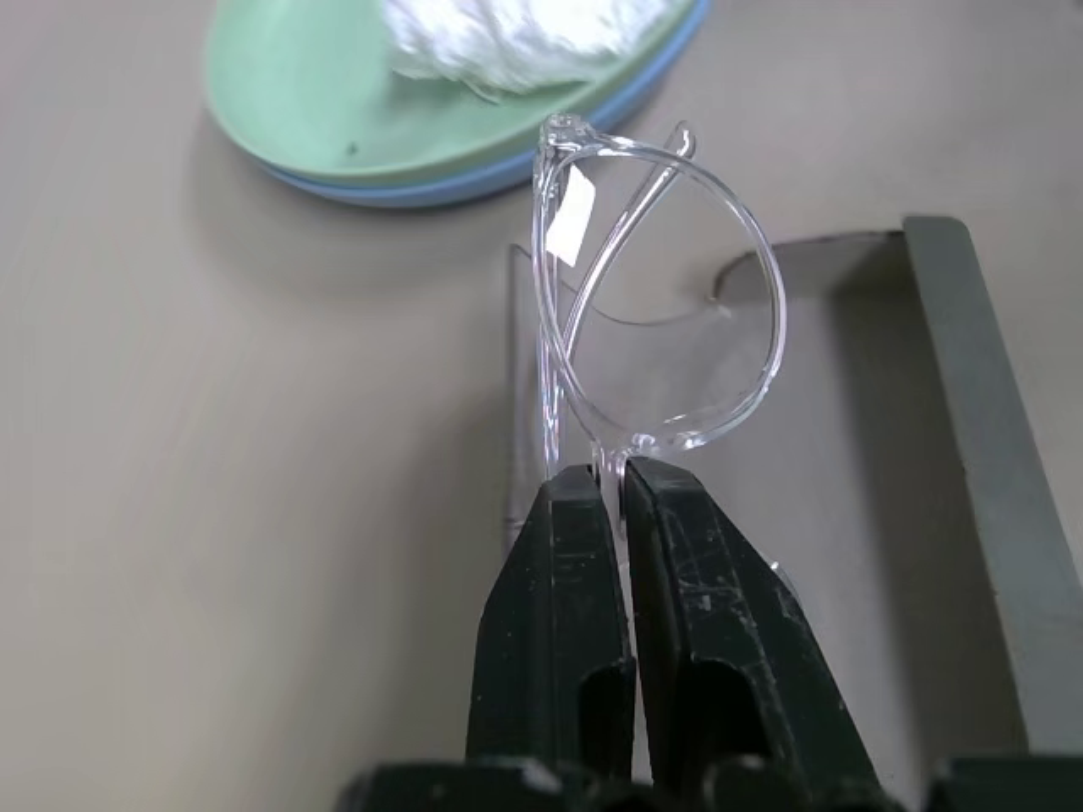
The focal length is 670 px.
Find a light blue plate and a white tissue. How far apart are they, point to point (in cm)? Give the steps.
Light blue plate: pixel (471, 185), depth ~ 19.8 cm
White tissue: pixel (516, 46), depth ~ 20.3 cm
Offset in the image plane ~ 4.7 cm
Depth offset = 20.3 - 19.8 = 0.5 cm
Straight-line distance = sqrt(offset in the image plane**2 + depth offset**2) = sqrt(4.7**2 + 0.5**2) = 4.7 cm
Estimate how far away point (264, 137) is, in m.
0.230
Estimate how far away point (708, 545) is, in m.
0.072
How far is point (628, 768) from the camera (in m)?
0.067
